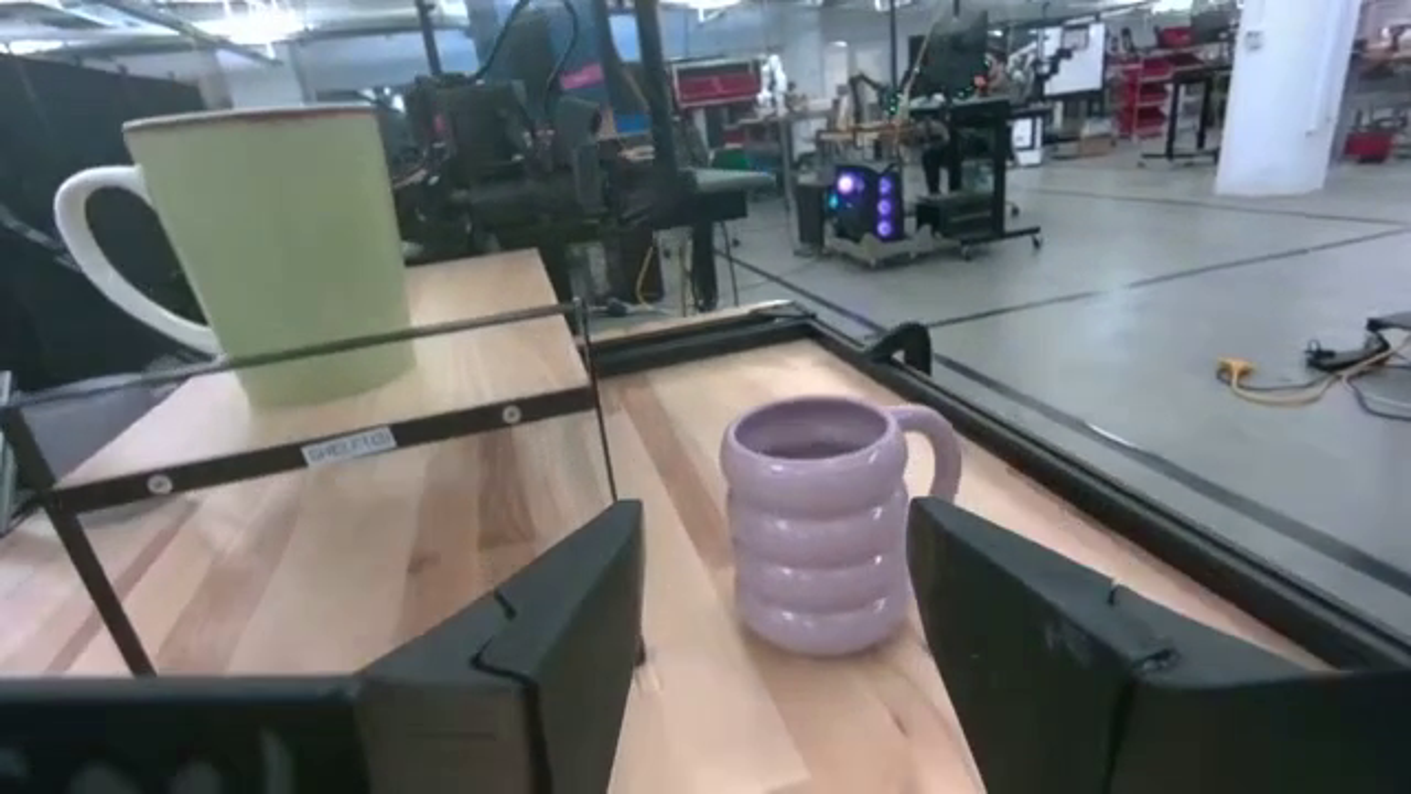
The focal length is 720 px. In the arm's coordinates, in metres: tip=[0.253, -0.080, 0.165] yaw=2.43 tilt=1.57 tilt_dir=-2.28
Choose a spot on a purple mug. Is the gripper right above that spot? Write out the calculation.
Purple mug: pixel (821, 530)
Going straight down, the gripper lands: below the image
Error right in the image ≈ 0.033 m
Error up in the image ≈ 0.175 m
Image right, in the arm's axes = (cos(yaw), sin(yaw)) = (cos(2.43), sin(2.43)) = (-0.757, 0.653)
Image up, in the arm's axes = (-sin(yaw), cos(yaw)) = (-0.653, -0.757)
Move = error right × image right + error up × image up = 0.033 × (-0.757, 0.653) + 0.175 × (-0.653, -0.757) = (-0.139, -0.111) m
Target = tip + move = (0.253, -0.080) + (-0.139, -0.111) = (0.114, -0.191) m
Distance to move = √((-0.139)² + (-0.111)²) = 0.178 m
Lined up (within 0.02 m)? 0.178 ≥ 0.02, so no
